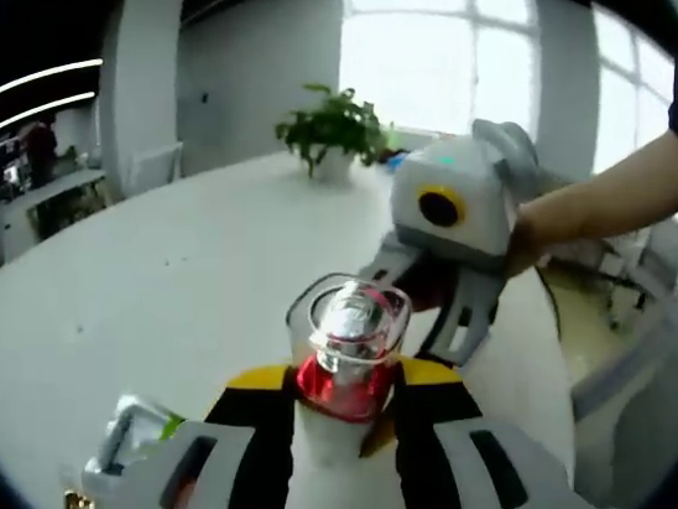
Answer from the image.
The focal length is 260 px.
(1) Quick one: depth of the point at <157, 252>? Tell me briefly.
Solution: 427 mm or so.
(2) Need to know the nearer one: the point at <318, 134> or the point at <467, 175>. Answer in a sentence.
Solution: That would be the point at <467, 175>.
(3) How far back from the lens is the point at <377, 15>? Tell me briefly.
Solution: About 1613 mm.
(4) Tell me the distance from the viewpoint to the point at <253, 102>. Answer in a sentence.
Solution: Its depth is about 2410 mm.
